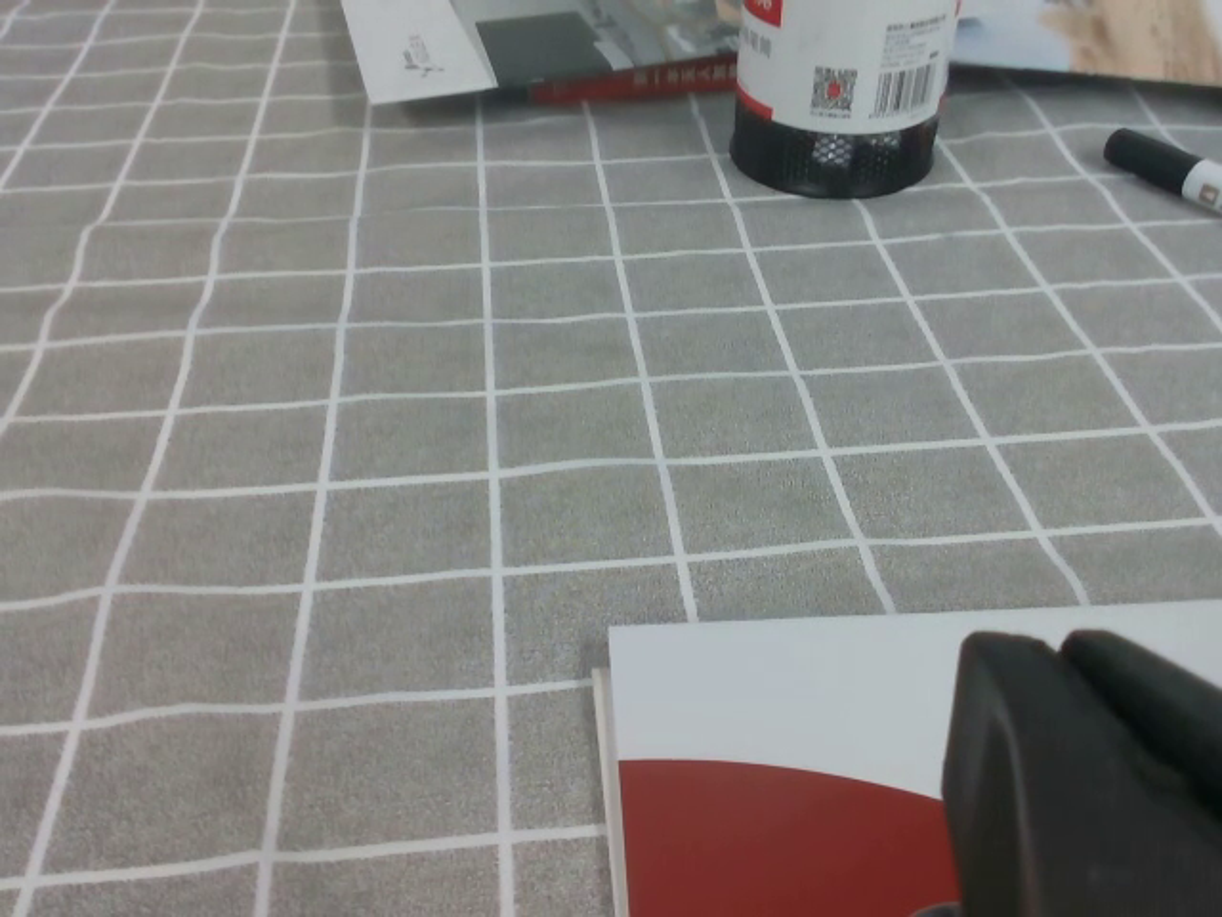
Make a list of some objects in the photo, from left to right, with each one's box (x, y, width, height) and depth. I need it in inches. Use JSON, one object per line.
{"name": "white and red book", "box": [596, 602, 626, 315], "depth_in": 10.0}
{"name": "black cylindrical container", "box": [731, 0, 226, 199], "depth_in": 17.1}
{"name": "black marker", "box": [1104, 128, 118, 84], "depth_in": 17.8}

